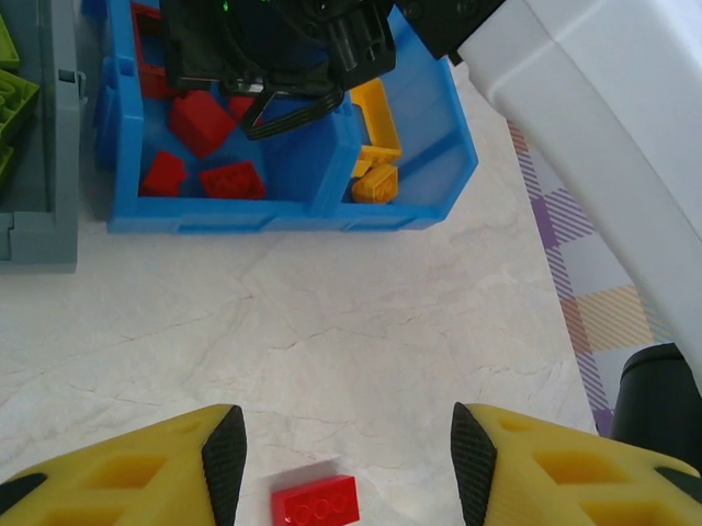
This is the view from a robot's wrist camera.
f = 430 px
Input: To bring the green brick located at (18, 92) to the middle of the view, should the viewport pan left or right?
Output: Left.
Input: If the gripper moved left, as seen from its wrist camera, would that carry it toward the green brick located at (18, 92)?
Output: Yes.
